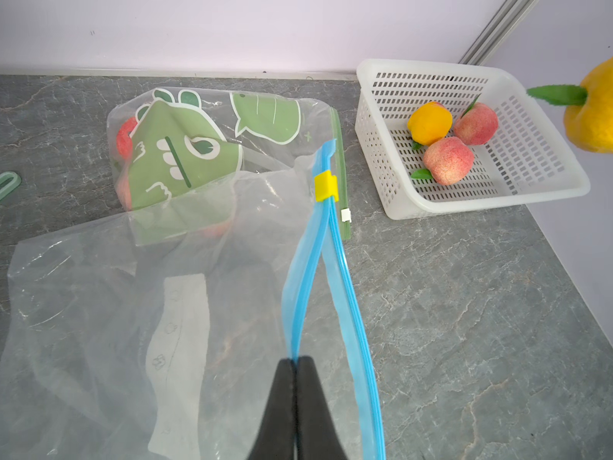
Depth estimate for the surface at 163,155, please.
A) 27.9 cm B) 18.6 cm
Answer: A)
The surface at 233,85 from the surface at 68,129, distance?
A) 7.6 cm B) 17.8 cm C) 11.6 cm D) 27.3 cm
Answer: D)
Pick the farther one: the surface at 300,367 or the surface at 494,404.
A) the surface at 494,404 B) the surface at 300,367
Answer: A)
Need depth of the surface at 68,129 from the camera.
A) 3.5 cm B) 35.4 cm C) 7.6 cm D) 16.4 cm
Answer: B)
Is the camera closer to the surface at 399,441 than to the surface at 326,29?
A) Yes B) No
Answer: A)
